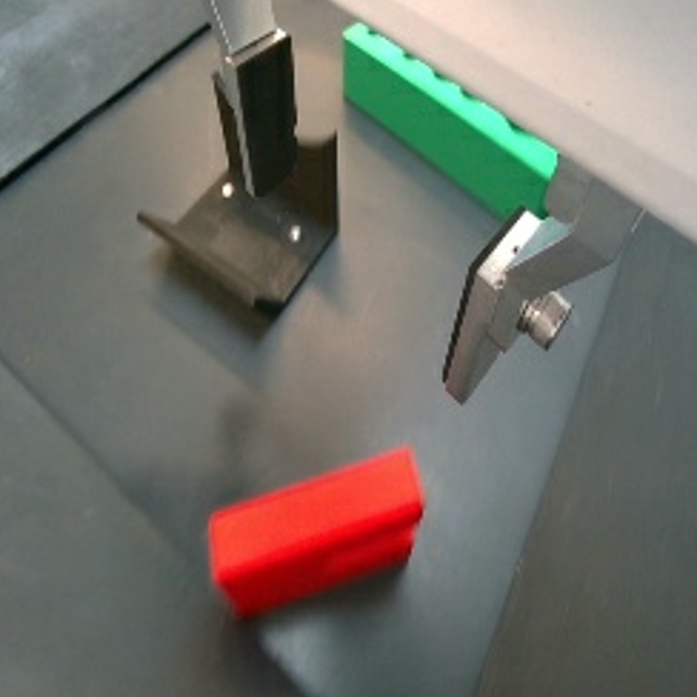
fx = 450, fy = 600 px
Depth check: is the spot at pixel (52, 324) in front of the spot at pixel (555, 627) from the camera's point of view? Yes or no? No.
what is distance of the spot at pixel (112, 115) to the camera 458 mm.
What depth does the camera see the spot at pixel (672, 241) at? 332 mm.
What is the depth value of the spot at pixel (387, 332)? 335 mm.
Is the spot at pixel (258, 309) nearer to the camera than the spot at pixel (527, 509), or the other way round? The spot at pixel (527, 509).
distance from the spot at pixel (527, 509) to the spot at pixel (555, 627)? 65 mm.
